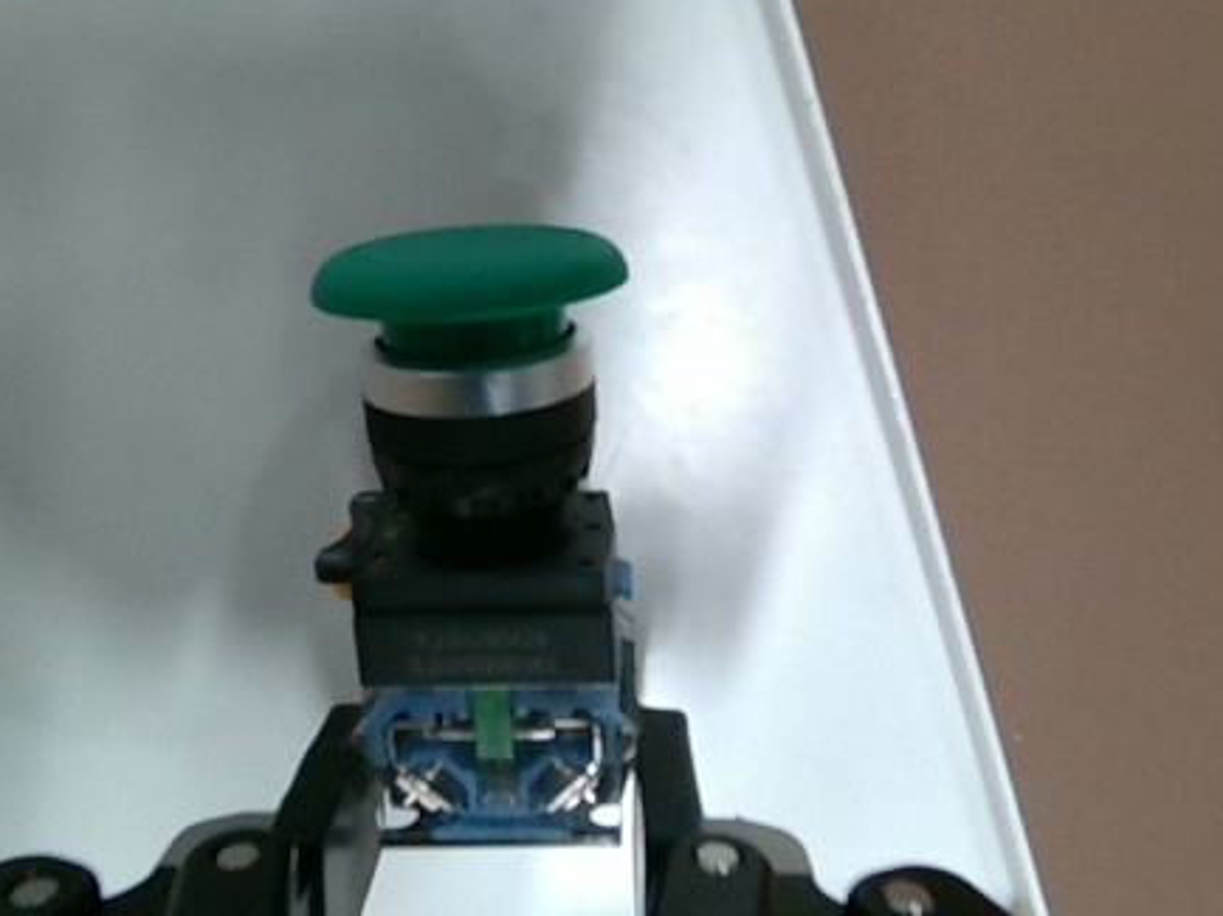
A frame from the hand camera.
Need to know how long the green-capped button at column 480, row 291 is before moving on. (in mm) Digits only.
35
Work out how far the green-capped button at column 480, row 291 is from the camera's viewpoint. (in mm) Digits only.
127
